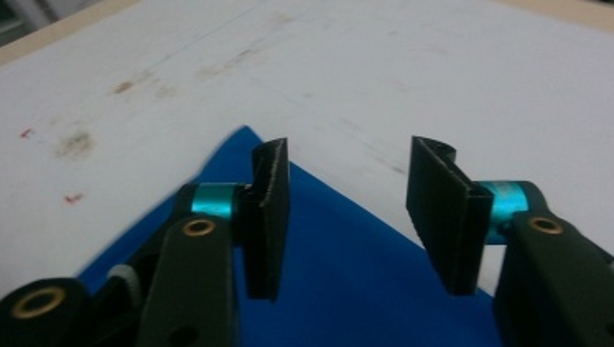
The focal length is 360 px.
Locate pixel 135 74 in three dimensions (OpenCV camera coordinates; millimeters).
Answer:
(-151, -87, 317)

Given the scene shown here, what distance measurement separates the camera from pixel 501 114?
9.09 inches

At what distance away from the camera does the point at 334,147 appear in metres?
0.23

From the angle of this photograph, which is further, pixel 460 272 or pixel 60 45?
pixel 60 45

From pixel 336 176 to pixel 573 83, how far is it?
0.588ft

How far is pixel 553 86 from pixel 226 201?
25.4 cm

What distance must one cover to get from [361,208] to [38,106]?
29.2cm

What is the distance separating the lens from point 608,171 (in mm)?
194

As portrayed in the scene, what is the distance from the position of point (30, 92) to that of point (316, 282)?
1.045 ft

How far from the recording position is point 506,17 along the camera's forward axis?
0.30 m

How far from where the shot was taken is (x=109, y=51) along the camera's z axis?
350 millimetres

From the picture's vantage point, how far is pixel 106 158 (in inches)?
9.98

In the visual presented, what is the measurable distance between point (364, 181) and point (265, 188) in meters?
0.13

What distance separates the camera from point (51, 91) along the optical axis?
0.32 m

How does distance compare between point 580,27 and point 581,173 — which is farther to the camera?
point 580,27

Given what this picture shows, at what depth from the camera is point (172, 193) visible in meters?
0.22

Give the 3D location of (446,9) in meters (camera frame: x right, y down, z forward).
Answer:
(0.127, -0.150, 0.320)

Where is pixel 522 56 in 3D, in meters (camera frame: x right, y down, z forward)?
(0.163, -0.088, 0.264)

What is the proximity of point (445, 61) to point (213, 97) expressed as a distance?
0.598 feet

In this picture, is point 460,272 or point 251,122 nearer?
point 460,272

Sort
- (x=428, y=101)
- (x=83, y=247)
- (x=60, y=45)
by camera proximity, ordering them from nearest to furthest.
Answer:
1. (x=83, y=247)
2. (x=428, y=101)
3. (x=60, y=45)

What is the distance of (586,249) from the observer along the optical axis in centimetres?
6.4

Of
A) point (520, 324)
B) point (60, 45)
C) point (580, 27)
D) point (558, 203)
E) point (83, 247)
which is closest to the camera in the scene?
point (520, 324)
